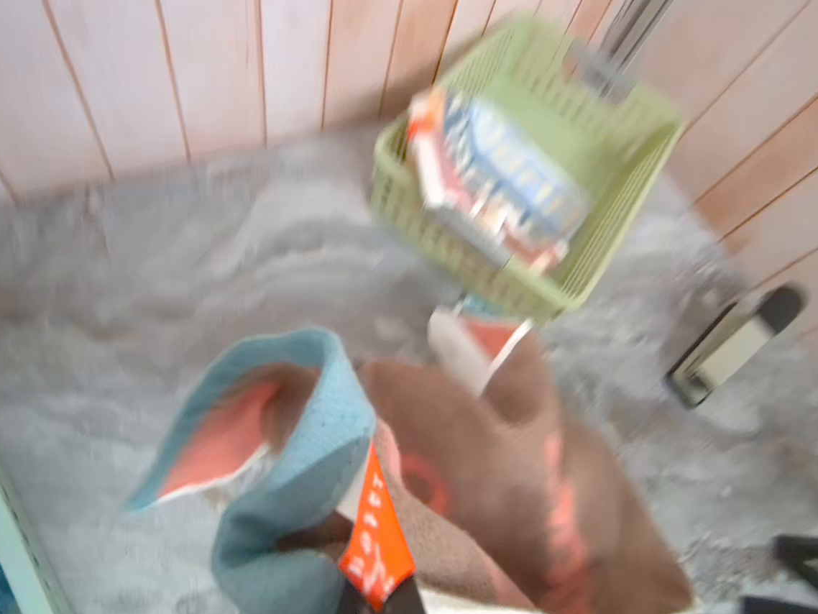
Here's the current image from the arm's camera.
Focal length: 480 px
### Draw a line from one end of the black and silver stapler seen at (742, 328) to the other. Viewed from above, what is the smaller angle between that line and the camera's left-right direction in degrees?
39°

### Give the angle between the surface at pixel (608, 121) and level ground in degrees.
84°

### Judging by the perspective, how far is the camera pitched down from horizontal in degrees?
60°

